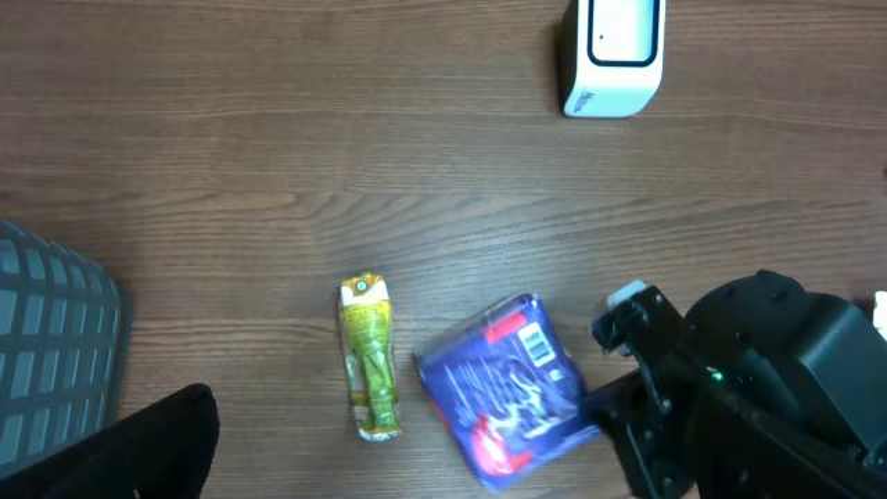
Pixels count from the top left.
> From the camera's view, to sweep the slim green-yellow packet near column 365, row 304 away from the gripper, do you sweep to the right?
No.
> With image x growing to the right, if the target is the slim green-yellow packet near column 365, row 304 and the gripper is at the purple packet near column 503, row 383, is the error (target x minus gripper x) negative or positive?
Negative.
> Which half of the photo would you search to find the part of the grey basket near column 65, row 311, left or right?
Left.
